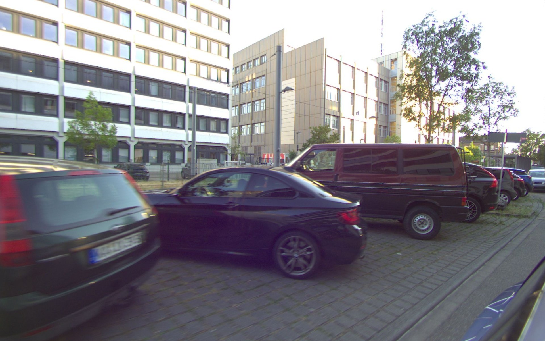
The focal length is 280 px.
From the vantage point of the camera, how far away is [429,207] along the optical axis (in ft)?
19.0

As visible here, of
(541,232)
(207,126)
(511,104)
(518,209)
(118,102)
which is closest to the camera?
(541,232)

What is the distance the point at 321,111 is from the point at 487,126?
28.7 meters

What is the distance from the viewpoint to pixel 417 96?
408 inches

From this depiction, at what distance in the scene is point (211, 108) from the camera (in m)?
35.2

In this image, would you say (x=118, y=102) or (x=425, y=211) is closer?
(x=425, y=211)

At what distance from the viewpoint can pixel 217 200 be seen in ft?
12.8

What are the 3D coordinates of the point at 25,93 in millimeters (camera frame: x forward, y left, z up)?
(24073, 20780, 6095)

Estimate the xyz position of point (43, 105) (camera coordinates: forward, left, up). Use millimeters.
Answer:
(24858, 19910, 5224)

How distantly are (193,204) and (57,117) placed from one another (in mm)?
28267

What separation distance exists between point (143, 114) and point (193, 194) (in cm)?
2942

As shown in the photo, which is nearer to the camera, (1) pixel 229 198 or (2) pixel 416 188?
(1) pixel 229 198

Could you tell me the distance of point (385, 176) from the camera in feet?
19.8

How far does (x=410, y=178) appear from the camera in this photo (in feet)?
19.3

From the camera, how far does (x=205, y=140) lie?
34.8 m

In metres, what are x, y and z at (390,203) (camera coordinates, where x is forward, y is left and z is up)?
(5.98, -2.57, -0.75)

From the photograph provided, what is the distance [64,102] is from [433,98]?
96.5 ft

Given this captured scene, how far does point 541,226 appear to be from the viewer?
749 centimetres

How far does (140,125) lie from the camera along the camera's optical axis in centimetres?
3003

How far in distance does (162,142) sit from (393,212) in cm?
2984

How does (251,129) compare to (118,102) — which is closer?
(118,102)

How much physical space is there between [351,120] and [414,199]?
48.5 m

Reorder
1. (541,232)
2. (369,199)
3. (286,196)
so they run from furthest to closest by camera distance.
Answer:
(541,232)
(369,199)
(286,196)
